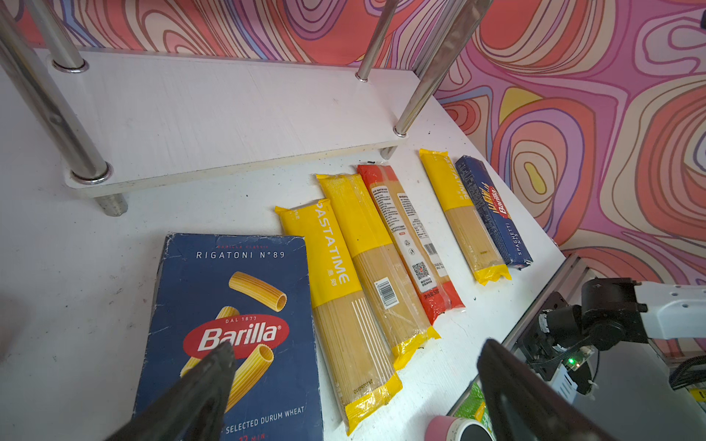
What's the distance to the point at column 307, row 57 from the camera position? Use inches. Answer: 26 inches.
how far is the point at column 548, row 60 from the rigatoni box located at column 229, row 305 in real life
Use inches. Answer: 33 inches.
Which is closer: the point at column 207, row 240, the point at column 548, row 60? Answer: The point at column 207, row 240.
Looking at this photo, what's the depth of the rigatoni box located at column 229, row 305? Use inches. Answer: 9 inches.
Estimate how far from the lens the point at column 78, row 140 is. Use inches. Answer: 9 inches.
